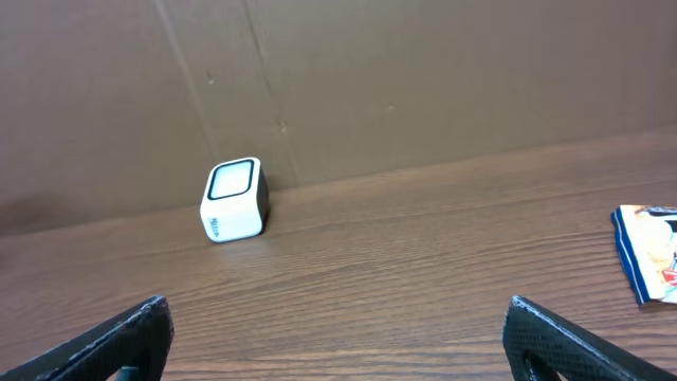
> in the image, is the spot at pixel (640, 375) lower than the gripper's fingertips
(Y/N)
Y
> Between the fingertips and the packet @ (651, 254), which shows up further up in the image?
the packet @ (651, 254)
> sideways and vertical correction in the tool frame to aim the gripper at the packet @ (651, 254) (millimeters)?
right by 273 mm; down by 103 mm
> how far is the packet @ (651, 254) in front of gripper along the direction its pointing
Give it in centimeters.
17.5 cm
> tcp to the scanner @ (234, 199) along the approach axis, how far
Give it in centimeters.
39.1 cm
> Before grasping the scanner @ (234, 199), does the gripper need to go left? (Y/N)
Y
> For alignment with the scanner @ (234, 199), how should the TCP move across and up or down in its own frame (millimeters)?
left by 155 mm; down by 158 mm
